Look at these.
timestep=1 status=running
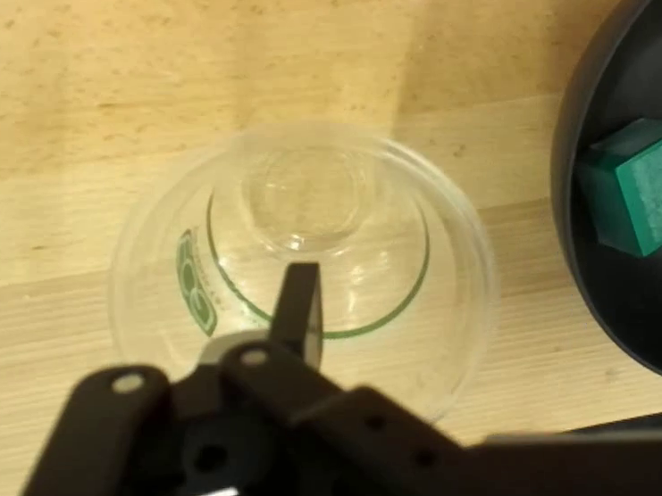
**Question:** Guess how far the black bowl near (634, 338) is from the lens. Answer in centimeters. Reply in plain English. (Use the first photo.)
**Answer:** Relative to the camera, the black bowl near (634, 338) sits at a depth of 22.7 centimetres.

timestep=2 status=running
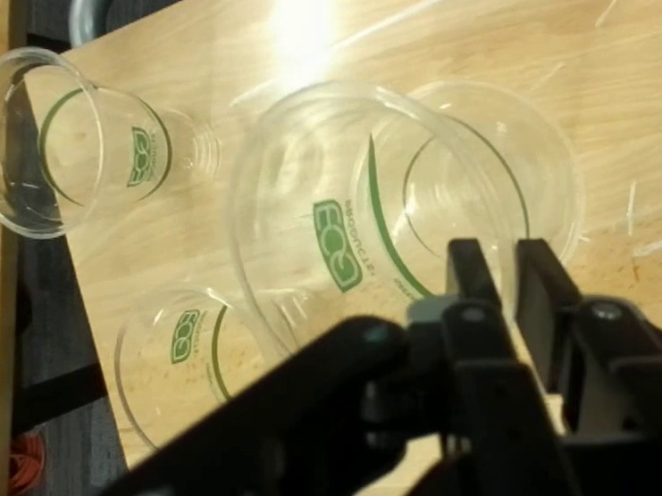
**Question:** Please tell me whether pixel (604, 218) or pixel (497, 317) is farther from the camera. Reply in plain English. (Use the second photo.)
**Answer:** Of pixel (604, 218) and pixel (497, 317), the one farther from the camera is pixel (604, 218).

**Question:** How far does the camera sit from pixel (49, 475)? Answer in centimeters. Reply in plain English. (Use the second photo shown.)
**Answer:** Pixel (49, 475) has a depth from the camera of 186.2 centimetres.

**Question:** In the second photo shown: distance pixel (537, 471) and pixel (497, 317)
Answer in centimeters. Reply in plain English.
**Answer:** Pixel (537, 471) and pixel (497, 317) are 5.2 centimetres apart.

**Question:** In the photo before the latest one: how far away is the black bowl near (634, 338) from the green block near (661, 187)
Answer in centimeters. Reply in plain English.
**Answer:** Measured in 3D, the distance from the green block near (661, 187) to the black bowl near (634, 338) is 5.8 centimetres.

